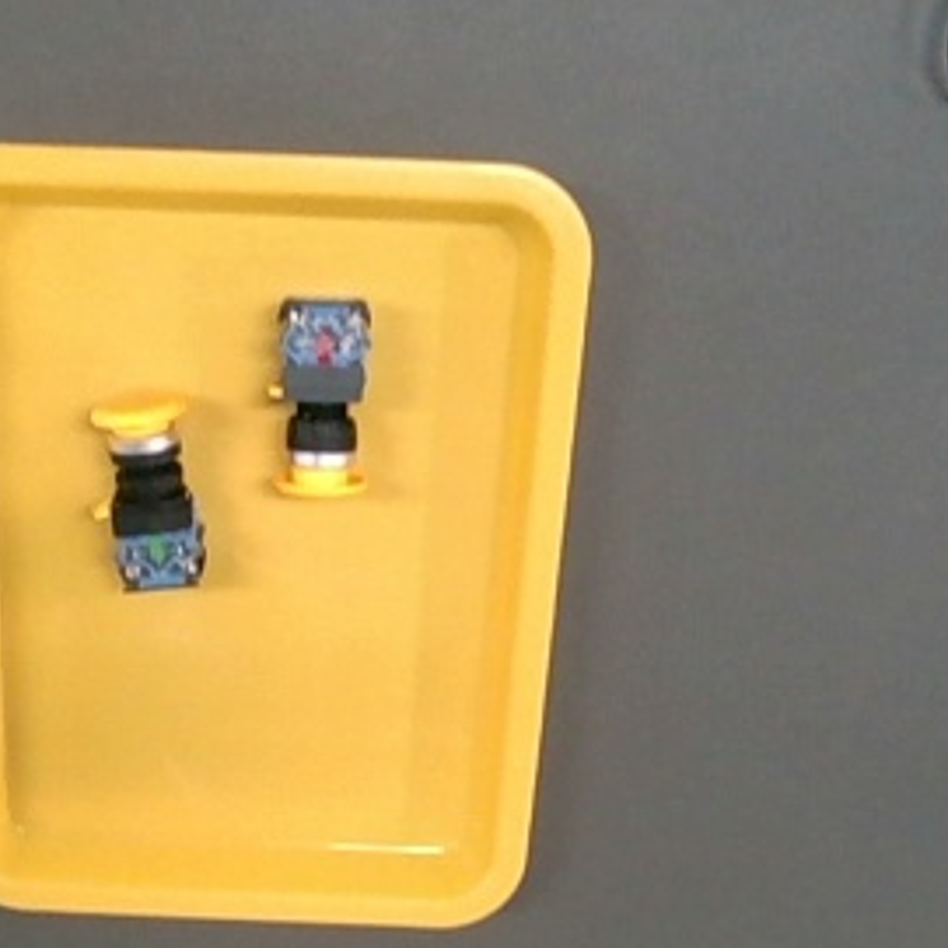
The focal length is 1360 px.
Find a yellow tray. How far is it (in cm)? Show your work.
Pixel: (299, 736)
Endpoints: (221, 914), (251, 156)
Apparent size = √((251 − 221)² + (914 − 156)²) = 759 px
Real size ≈ 33.2 cm
Distance from the camera = focal length × real size / apparent size = 1360 × 33.2 / 759 = 59.5 cm
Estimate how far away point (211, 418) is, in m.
0.571
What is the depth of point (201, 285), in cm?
55.1
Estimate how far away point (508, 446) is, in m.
0.567
